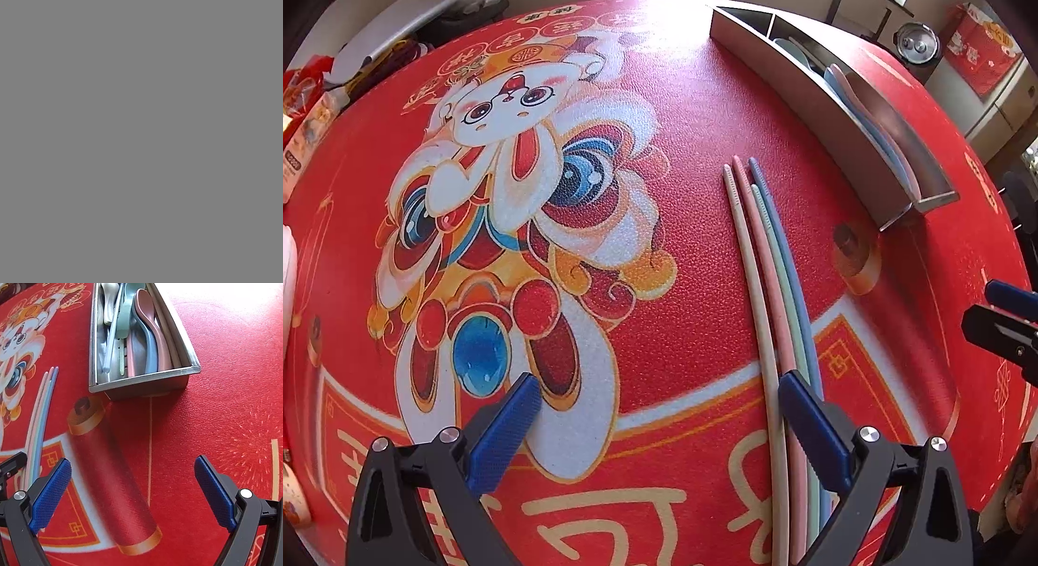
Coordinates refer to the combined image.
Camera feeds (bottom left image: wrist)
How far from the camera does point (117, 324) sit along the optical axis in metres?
0.182

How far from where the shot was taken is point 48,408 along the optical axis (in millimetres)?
187

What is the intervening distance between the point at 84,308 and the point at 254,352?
0.914 ft

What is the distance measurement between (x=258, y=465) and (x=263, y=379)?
100mm

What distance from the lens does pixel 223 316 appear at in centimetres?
18.9

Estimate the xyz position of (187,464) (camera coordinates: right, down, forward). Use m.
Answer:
(0.043, 0.037, 0.150)

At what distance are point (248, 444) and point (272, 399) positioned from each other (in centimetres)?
6.5

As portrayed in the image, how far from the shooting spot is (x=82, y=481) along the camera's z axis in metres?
0.160

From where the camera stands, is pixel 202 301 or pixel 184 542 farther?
pixel 202 301

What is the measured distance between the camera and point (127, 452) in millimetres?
161

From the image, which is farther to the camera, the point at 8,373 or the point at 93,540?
the point at 8,373

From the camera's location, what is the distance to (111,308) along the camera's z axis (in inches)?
8.24

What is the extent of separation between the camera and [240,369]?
166mm

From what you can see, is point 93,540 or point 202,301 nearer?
point 93,540

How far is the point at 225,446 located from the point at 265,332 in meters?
0.189

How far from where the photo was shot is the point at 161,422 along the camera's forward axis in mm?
164

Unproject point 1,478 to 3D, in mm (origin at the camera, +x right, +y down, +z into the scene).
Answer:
(-136, 56, 118)
